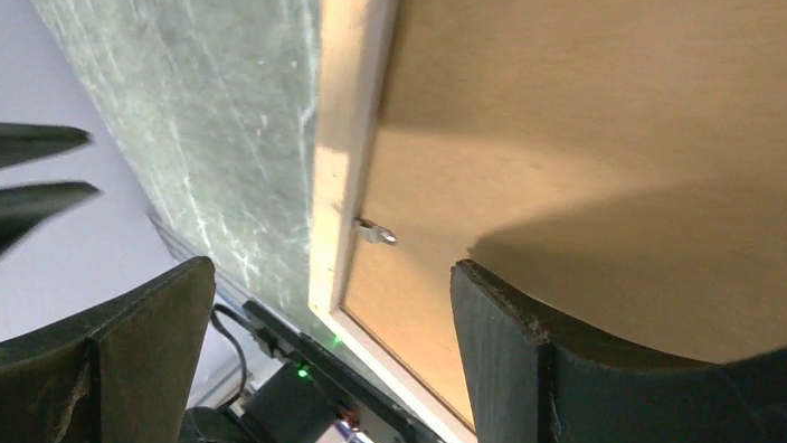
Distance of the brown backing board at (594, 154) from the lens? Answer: 10.4 cm
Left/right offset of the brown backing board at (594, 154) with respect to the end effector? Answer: 5.8 cm right
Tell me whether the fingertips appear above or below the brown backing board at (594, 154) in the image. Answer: below
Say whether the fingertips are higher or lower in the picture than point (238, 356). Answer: higher
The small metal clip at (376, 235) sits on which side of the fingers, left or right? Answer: right
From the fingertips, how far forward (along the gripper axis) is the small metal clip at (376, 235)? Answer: 2.9 cm
